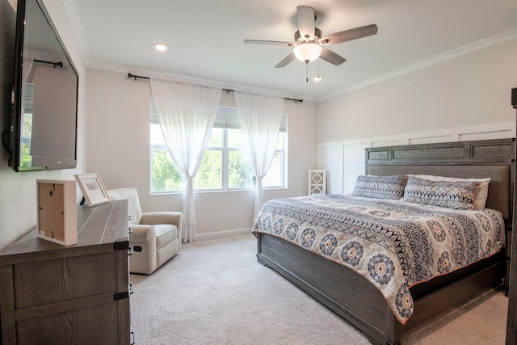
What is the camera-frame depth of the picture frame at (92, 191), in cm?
210.5
